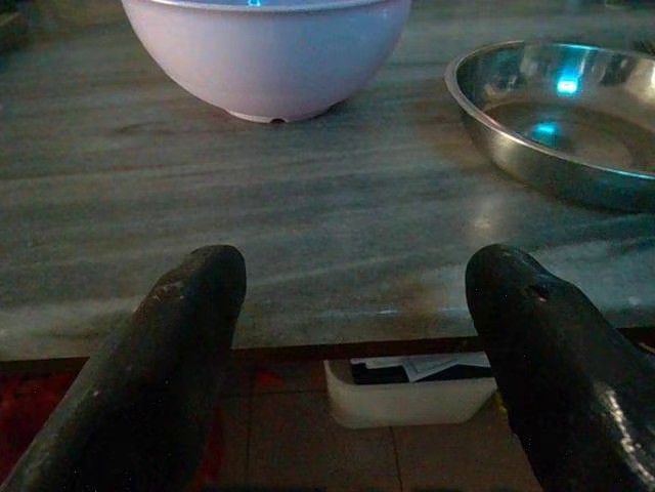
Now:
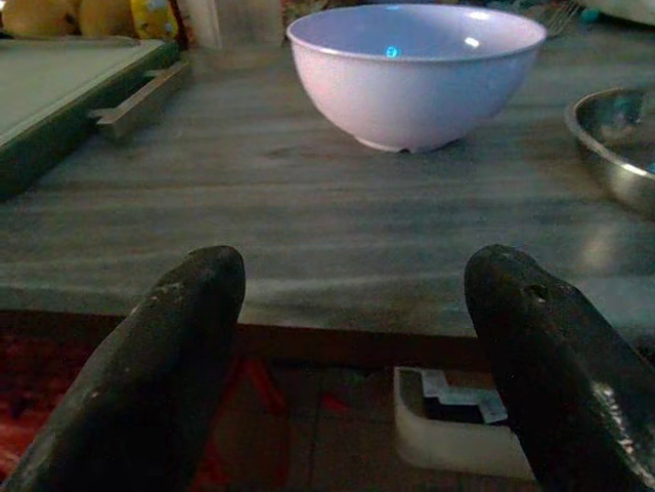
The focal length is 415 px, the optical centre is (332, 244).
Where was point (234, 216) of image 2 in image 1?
[58, 216]
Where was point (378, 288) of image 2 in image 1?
hidden
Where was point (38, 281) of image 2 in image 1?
out of view
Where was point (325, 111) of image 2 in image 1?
[176, 77]
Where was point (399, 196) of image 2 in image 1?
[266, 177]
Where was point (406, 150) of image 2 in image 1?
[280, 120]
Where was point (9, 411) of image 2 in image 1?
out of view
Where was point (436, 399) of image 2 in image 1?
[363, 364]
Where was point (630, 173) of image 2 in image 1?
[505, 143]
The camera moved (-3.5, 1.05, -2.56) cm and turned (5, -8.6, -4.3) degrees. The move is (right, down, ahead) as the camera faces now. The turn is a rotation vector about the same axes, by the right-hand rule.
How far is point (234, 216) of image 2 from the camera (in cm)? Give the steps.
In image 1: (58, 216)
Lens distortion: small
Corrected for the turn = (58, 216) rotated by (-5, 8.6, 4.3) degrees = (142, 237)
Disparity in x = 142 - 234 = -92 px
Pixels from centre = 142 - 332 = -190 px
Depth = (focal length · move right - pixels from centre · move ahead) / disparity = (415 · (-3.5) - (-190) · (-2.56)) / (-92) = (-1452.5 - 486.4) / (-92) = -1938.9 / (-92) = 21.1 cm
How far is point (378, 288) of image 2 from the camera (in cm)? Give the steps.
In image 1: hidden, so can't triangulate
Depth by eye ≈ 17.1 cm
